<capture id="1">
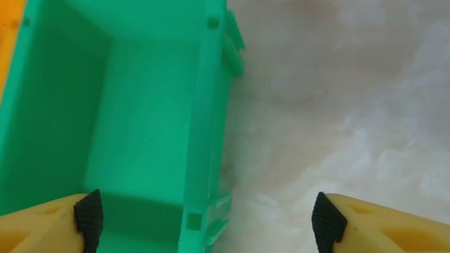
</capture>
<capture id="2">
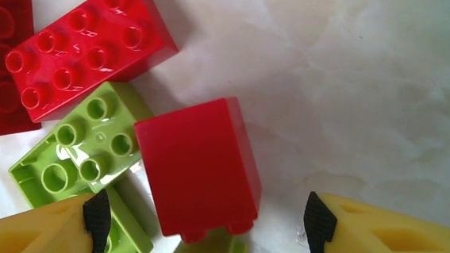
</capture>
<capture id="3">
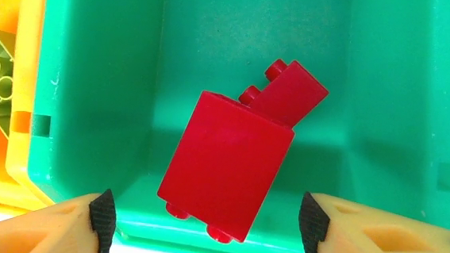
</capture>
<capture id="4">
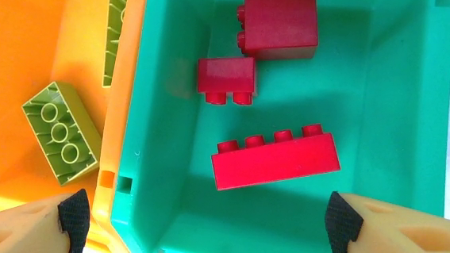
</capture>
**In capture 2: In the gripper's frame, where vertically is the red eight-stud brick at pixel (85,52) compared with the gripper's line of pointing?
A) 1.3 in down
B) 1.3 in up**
B

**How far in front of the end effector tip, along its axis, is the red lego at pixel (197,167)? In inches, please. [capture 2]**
0.3 in

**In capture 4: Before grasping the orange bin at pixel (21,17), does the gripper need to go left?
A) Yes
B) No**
A

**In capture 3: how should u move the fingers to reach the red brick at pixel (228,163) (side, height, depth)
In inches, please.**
0.3 in right, 0.3 in up and 0.5 in forward

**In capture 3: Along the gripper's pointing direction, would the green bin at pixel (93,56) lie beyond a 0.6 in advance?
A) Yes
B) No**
A

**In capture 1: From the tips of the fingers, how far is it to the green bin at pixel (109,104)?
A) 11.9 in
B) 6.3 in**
B

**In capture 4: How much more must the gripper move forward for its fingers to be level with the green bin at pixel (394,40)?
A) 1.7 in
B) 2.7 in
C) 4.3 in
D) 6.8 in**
B

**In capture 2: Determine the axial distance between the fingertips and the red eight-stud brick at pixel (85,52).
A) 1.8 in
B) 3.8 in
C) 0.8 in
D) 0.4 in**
A

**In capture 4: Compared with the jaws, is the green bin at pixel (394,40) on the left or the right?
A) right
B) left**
A

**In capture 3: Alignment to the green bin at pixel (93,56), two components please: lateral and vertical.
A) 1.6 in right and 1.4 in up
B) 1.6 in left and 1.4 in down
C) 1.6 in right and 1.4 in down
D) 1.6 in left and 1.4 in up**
D

